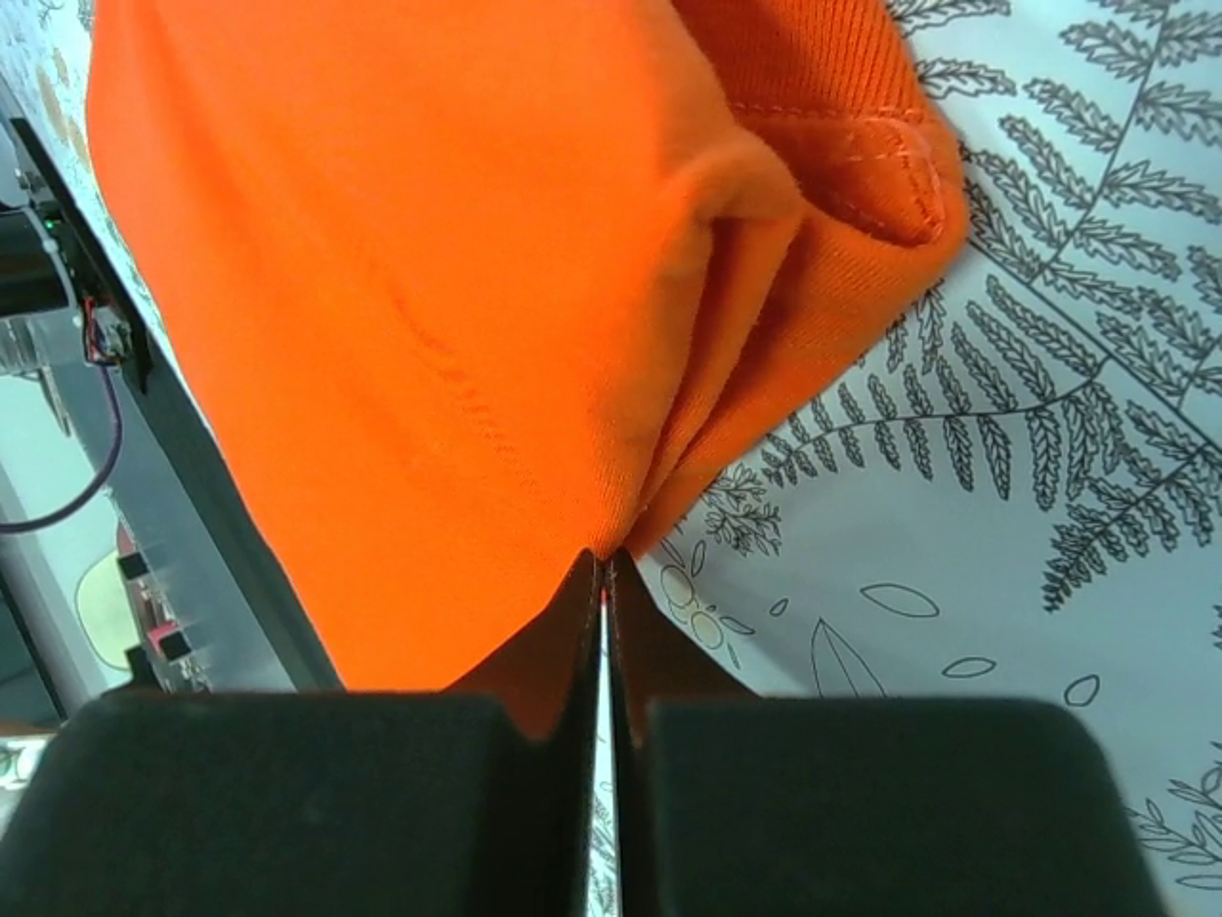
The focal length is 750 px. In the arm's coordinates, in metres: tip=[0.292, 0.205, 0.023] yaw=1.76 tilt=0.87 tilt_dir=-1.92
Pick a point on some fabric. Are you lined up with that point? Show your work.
Fabric: at (489, 281)
Spot straight below the gripper: (644, 541)
Gap right in the image ≈ -0.029 m
Gap up in the image ≈ 0.051 m
Image right, in the arm's axes = (cos(yaw), sin(yaw)) = (cos(1.76), sin(1.76)) = (-0.188, 0.982)
Image up, in the arm's axes = (-sin(yaw), cos(yaw)) = (-0.982, -0.188)
Move = gap right × image right + gap up × image up = -0.029 × (-0.188, 0.982) + 0.051 × (-0.982, -0.188) = (-0.045, -0.038) m
Goal = tip + move = (0.292, 0.205) + (-0.045, -0.038) = (0.247, 0.167) m
Distance to move = √((-0.045)² + (-0.038)²) = 0.059 m
Lined up (within 0.02 m)? 0.059 ≥ 0.02, so no
